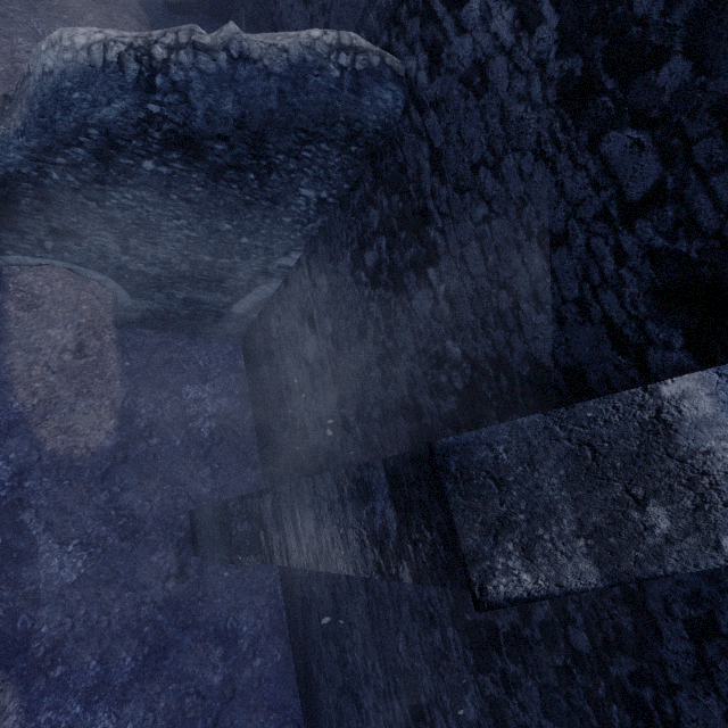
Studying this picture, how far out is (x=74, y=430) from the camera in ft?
15.5

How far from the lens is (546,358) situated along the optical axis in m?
2.25

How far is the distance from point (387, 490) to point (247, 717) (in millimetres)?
4953

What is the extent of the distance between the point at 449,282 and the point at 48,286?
18.5 ft

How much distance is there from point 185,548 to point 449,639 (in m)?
3.71

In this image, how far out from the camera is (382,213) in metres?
3.40

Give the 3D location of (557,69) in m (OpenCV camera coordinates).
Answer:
(1.14, -1.73, 2.14)

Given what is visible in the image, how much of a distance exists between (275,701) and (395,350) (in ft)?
16.8

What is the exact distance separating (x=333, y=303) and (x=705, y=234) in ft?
10.1

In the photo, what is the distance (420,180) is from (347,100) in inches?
33.8

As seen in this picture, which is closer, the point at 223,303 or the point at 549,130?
the point at 549,130

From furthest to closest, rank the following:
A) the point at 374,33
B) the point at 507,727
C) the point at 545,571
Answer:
the point at 374,33 → the point at 507,727 → the point at 545,571

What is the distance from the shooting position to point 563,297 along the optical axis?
7.07ft

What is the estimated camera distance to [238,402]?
607 centimetres

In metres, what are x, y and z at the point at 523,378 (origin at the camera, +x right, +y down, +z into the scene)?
(1.04, 0.09, 2.37)

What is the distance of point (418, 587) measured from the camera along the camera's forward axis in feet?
10.4

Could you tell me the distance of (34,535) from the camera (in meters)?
4.16

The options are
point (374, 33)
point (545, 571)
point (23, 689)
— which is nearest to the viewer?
point (545, 571)

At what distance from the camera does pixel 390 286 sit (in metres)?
3.34

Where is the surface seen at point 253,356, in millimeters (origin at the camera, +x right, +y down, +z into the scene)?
(-1844, -123, 6051)

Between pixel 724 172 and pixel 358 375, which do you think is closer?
pixel 724 172

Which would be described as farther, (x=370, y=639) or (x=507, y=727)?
(x=370, y=639)

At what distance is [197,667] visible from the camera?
4559 millimetres
